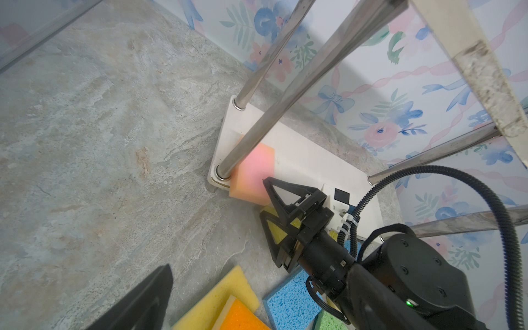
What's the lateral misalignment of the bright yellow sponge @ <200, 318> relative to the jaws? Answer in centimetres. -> left by 8.1 cm
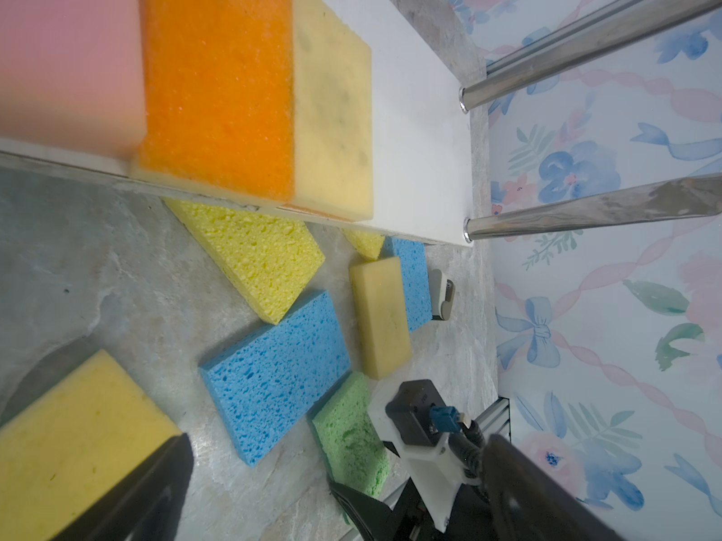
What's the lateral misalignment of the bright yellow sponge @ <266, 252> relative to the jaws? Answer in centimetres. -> left by 5.3 cm
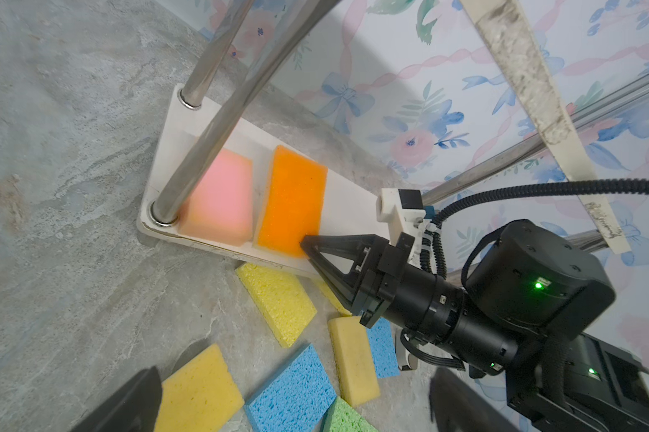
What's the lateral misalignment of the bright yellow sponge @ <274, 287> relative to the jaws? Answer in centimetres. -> left by 2.9 cm
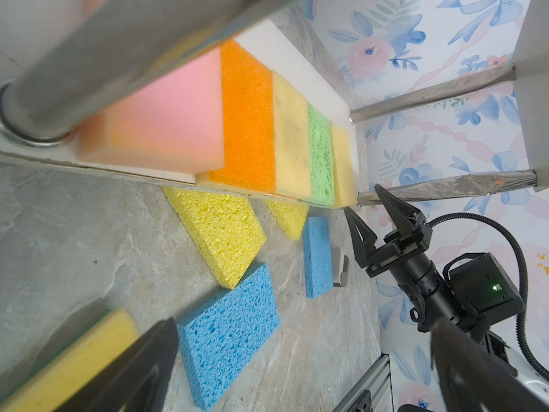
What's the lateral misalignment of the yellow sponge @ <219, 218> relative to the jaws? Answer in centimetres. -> left by 8.6 cm
